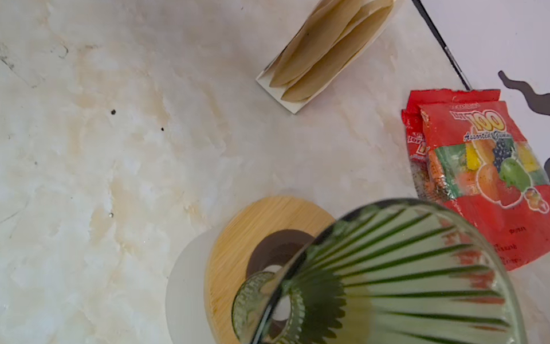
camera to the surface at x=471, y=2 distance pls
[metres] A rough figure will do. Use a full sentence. The surface at x=471, y=2 sits 0.54 metres from the camera.
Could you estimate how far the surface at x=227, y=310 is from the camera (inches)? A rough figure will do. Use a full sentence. The surface at x=227, y=310 is at a depth of 8 inches.
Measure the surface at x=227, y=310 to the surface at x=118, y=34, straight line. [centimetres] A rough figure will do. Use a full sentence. The straight-line distance between the surface at x=227, y=310 and the surface at x=118, y=34 is 26 centimetres.
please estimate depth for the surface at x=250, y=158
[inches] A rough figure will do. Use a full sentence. From the lens, the surface at x=250, y=158 is about 14 inches away.
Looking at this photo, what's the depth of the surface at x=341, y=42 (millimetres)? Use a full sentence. The camera is separated from the surface at x=341, y=42 by 354 millimetres.
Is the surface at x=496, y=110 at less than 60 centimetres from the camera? yep
